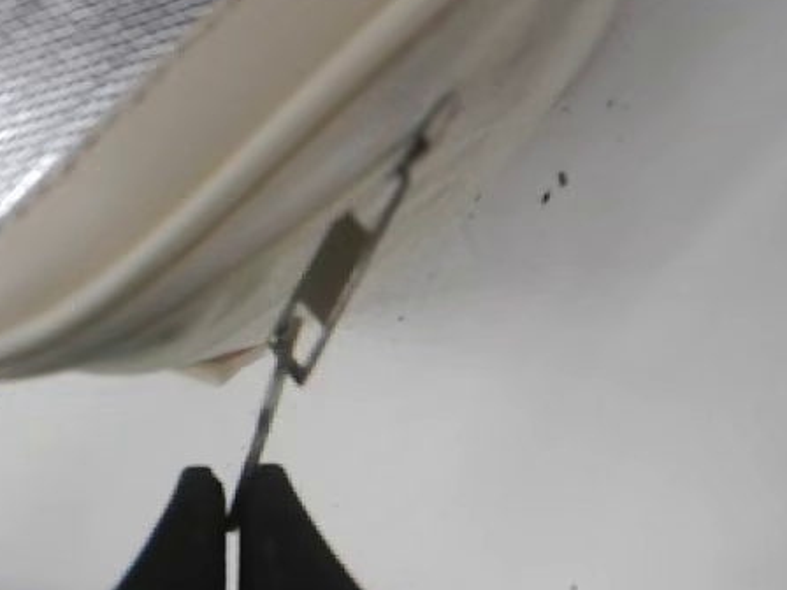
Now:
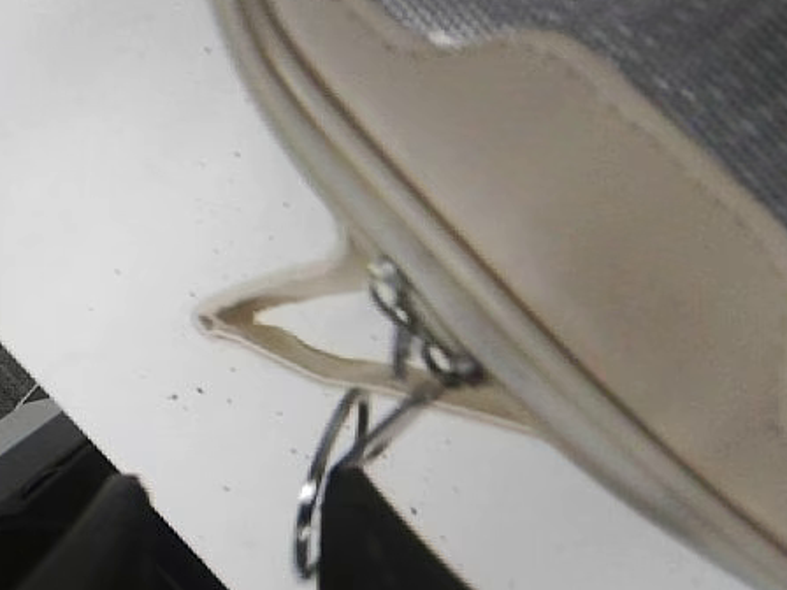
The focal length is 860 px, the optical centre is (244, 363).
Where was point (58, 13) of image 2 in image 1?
out of view
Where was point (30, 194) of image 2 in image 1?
out of view
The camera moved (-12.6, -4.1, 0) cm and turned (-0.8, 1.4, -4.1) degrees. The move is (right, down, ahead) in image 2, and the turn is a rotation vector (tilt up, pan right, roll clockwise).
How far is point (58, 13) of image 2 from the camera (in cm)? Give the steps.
Match in image 1: out of view, so can't triangulate
Depth ≈ 26.0 cm
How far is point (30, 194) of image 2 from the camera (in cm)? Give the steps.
Match in image 1: out of view, so can't triangulate
Depth ≈ 26.6 cm
